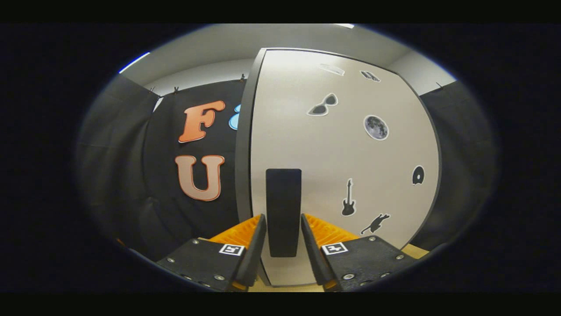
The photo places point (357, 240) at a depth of seven centimetres.
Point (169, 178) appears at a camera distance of fifty-four centimetres.
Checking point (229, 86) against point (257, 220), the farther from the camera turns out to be point (229, 86).
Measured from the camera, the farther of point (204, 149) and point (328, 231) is point (204, 149).
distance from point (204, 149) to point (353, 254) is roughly seventy-four centimetres
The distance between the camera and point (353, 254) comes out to five centimetres.
